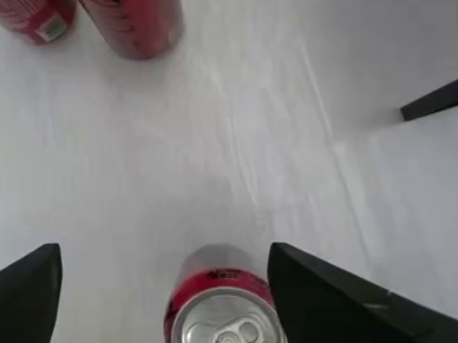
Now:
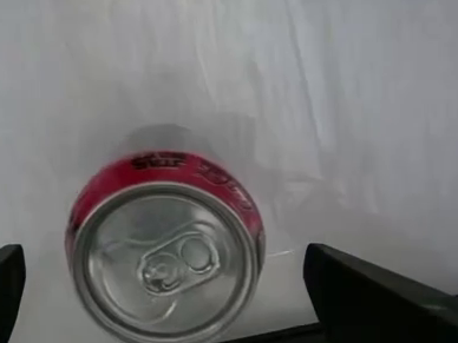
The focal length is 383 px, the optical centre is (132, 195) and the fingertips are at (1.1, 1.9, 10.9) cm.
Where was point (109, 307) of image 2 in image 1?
out of view
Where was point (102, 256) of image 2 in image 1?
[190, 331]
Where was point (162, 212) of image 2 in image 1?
[228, 305]
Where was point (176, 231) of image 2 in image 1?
[236, 317]
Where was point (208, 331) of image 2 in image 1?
out of view
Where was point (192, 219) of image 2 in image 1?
[247, 311]
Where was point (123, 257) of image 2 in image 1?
[204, 332]
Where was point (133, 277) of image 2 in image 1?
out of view
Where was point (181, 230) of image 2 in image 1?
[239, 317]
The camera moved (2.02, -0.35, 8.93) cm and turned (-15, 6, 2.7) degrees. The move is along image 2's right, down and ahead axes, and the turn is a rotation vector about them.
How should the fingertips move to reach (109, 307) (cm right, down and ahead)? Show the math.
Match in image 1: out of view, so can't triangulate
Depth ≈ 12.1 cm
Right of the camera = (x − centre x) × depth / focal length = (109 − 132) × 12.1 / 383 = -0.7 cm
Down from the camera = (y − centre y) × depth / focal length = (307 − 195) × 12.1 / 383 = 3.5 cm
Offset = (right, down, depth) − fingertips = (-0.7, 3.5, 12.1) − (1.1, 1.9, 10.9) = (-1.8, 1.6, 1.2) cm
Between the fingers? no
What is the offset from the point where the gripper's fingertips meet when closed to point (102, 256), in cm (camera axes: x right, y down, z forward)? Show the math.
Match in image 1: (190, 331)
Lens distortion: small
Corrected for the turn = (190, 331) rotated by (15, -6, -2.7) degrees = (151, 223)
Disparity in x = 151 − 102 = 49 px
Pixels from centre = 151 − 132 = 19 px
Depth = (focal length × move right − pixels from centre × move ahead) / disparity = (383 × 2.02 − 19 × 8.93) / 49 = (773.66 − 169.67) / 49 = 603.99 / 49 = 12.3 cm
Right of the camera = (x − centre x) × depth / focal length = (102 − 132) × 12.3 / 383 = -1.0 cm
Down from the camera = (y − centre y) × depth / focal length = (256 − 195) × 12.3 / 383 = 2.0 cm
Offset = (right, down, depth) − fingertips = (-1.0, 2.0, 12.3) − (1.1, 1.9, 10.9) = (-2.1, 0.1, 1.4) cm
Between the fingers? maybe
